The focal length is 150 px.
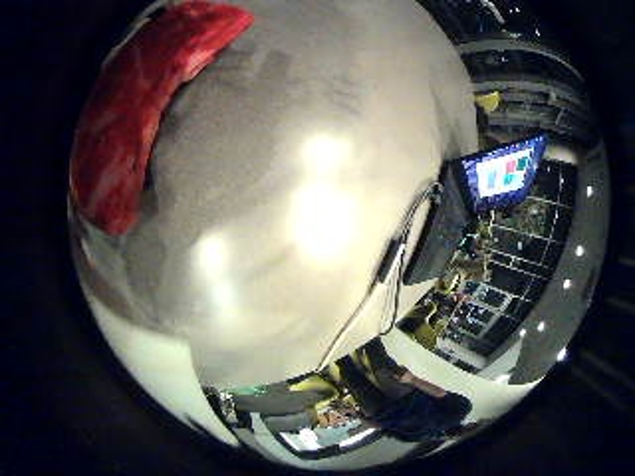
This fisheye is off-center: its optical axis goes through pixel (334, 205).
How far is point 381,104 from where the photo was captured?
0.14m

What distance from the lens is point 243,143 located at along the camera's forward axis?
86 millimetres

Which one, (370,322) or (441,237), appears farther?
(441,237)

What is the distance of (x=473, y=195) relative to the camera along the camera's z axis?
12.61 inches

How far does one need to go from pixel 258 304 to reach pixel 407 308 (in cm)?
38.6

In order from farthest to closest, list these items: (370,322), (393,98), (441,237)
(441,237), (370,322), (393,98)

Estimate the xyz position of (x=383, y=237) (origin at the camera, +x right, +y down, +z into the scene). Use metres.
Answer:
(0.060, 0.048, 0.184)

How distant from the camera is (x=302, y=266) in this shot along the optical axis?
127mm

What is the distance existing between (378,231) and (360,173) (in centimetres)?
7.6

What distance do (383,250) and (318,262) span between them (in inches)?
3.88

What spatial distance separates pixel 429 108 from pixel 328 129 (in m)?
0.22

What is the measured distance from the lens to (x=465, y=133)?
361 millimetres

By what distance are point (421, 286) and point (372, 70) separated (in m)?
0.47

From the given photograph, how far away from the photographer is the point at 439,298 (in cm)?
226.5

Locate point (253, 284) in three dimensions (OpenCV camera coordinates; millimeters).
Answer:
(-71, 71, 103)

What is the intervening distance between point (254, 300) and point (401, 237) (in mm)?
189

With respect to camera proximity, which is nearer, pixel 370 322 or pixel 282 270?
pixel 282 270

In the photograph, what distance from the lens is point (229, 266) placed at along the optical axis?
0.299 feet

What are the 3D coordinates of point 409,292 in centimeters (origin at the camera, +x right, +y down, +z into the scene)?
(16.8, 21.5, 28.8)

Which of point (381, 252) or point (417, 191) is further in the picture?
point (417, 191)

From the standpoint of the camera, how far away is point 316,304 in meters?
0.14

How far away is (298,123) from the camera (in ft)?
0.34

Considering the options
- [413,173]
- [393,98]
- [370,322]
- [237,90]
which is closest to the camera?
[237,90]
